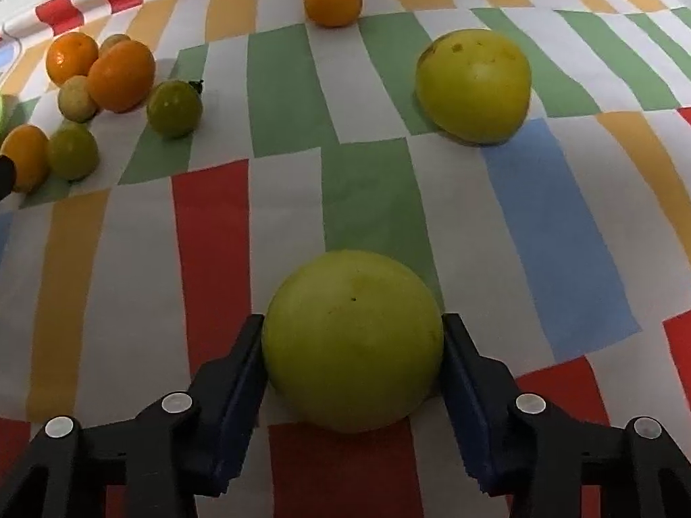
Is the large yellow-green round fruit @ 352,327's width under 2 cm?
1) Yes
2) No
2
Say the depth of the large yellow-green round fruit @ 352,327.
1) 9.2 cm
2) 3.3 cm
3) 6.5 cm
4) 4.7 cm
1
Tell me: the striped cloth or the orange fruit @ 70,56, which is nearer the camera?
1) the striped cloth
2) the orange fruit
1
